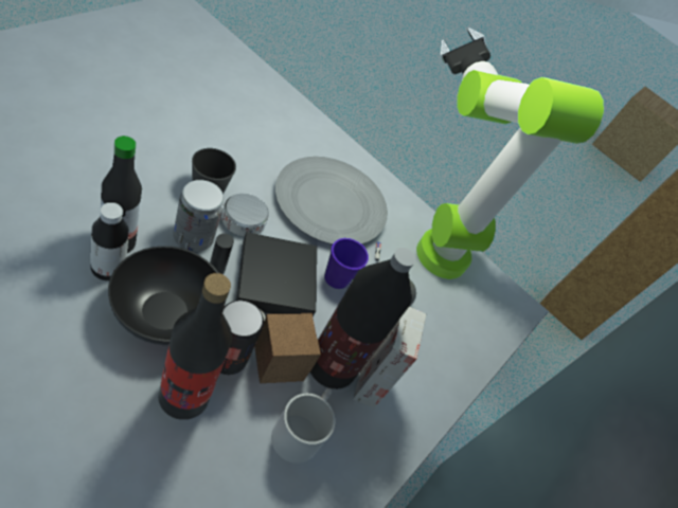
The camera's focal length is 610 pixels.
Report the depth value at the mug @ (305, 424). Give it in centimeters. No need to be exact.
94 cm

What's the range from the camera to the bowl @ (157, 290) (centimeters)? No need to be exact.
100 cm

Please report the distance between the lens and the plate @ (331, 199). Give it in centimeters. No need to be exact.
126 cm

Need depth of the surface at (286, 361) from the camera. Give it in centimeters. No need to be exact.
92 cm

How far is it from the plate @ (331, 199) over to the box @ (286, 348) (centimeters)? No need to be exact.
44 cm

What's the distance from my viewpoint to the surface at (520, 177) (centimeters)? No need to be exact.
103 cm

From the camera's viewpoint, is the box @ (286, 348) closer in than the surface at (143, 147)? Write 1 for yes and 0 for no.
1

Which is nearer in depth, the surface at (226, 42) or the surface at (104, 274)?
the surface at (104, 274)

